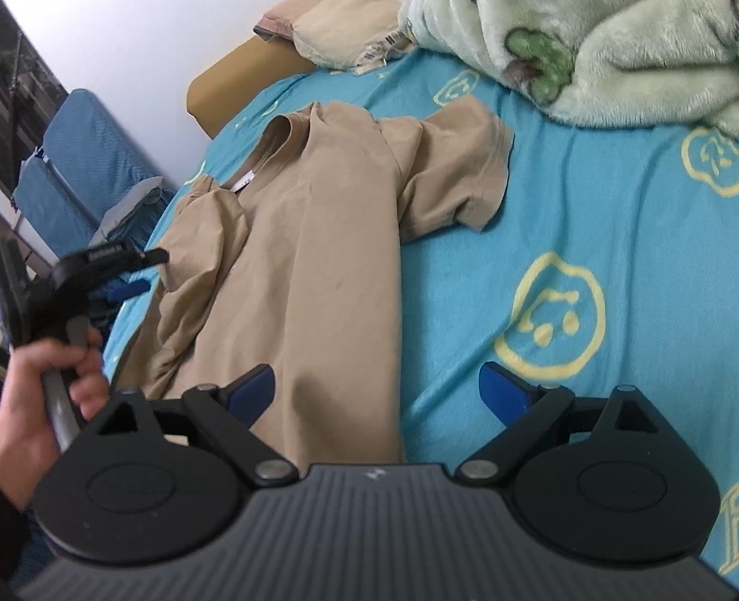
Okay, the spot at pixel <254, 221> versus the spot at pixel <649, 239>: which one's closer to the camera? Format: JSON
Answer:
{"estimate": "spot at pixel <649, 239>"}
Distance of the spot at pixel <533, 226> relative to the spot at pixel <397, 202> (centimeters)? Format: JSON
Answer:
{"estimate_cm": 9.2}
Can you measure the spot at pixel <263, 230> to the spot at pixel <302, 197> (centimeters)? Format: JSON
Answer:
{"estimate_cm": 4.6}
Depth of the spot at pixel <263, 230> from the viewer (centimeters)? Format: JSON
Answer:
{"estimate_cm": 29.6}
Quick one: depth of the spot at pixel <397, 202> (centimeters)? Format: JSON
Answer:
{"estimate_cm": 23.1}
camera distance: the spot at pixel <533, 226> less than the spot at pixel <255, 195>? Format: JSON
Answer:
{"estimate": true}
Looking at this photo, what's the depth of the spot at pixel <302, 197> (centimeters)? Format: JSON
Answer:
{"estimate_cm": 29.6}
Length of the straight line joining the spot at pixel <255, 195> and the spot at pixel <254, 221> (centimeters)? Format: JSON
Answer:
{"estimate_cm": 6.2}
